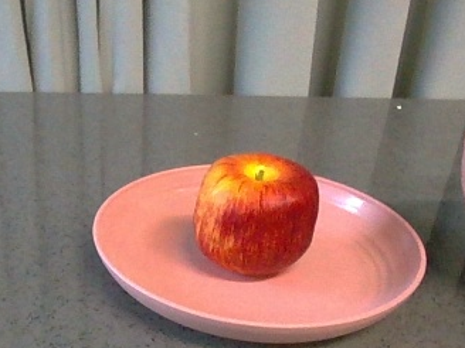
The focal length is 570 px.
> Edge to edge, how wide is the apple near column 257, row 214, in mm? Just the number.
68
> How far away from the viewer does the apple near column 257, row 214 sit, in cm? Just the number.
29.8
